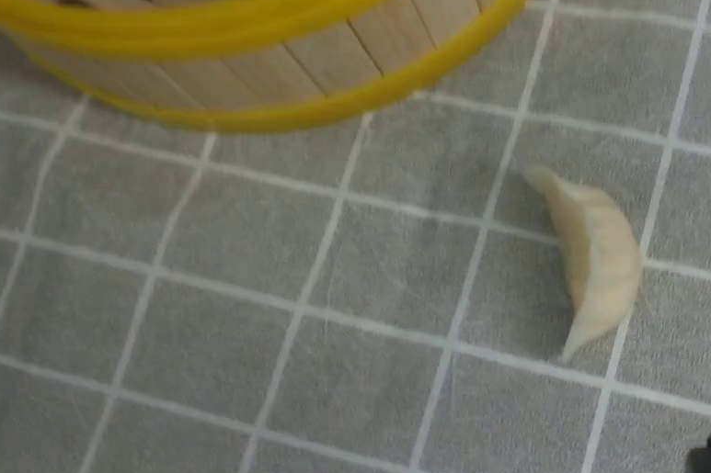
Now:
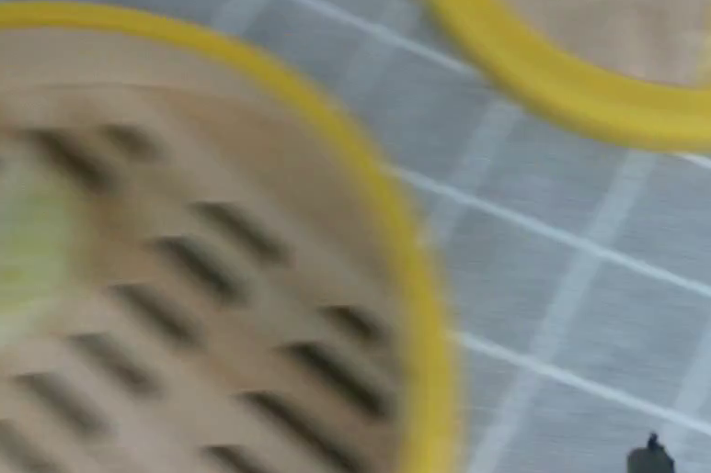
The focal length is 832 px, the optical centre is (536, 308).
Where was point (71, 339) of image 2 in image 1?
out of view
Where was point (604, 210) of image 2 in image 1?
out of view
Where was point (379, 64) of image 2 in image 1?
out of view
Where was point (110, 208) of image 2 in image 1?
out of view
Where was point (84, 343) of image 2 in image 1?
out of view
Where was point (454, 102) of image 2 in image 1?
out of view
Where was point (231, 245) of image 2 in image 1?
out of view
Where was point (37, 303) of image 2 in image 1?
out of view
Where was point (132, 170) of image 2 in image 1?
out of view
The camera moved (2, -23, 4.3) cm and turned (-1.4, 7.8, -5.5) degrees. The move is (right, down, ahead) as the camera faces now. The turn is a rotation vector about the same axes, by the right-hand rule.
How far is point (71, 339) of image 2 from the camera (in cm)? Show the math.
Match in image 1: out of view, so can't triangulate
Estimated depth ≈ 20.8 cm
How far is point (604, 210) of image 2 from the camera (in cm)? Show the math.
Match in image 1: out of view, so can't triangulate
Estimated depth ≈ 26.0 cm
